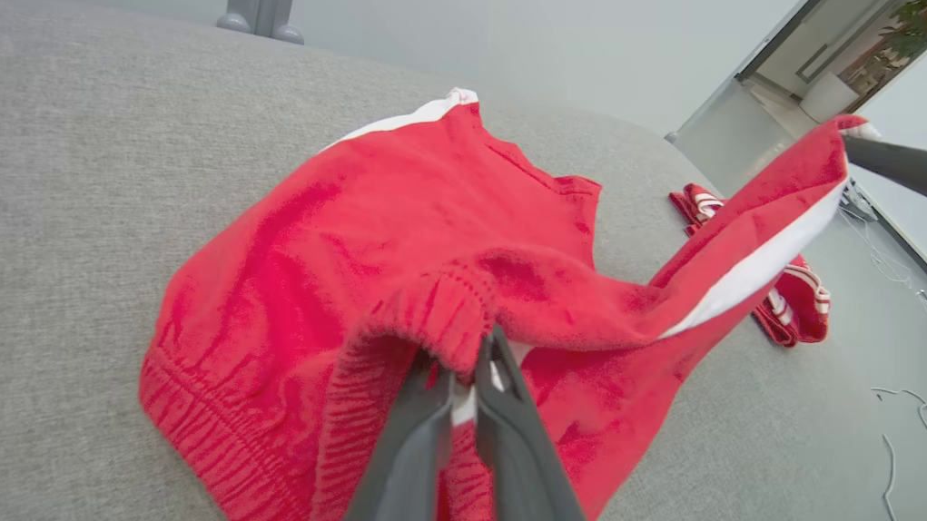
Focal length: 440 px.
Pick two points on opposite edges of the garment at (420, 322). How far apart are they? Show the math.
Actual size ≈ 25.9 cm
Endpoints: (141, 370), (790, 260)
Size in the image = √((790 − 141)² + (370 − 260)²) = 658 px
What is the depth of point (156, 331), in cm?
15.3
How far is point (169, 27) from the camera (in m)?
0.277
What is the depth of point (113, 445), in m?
0.136
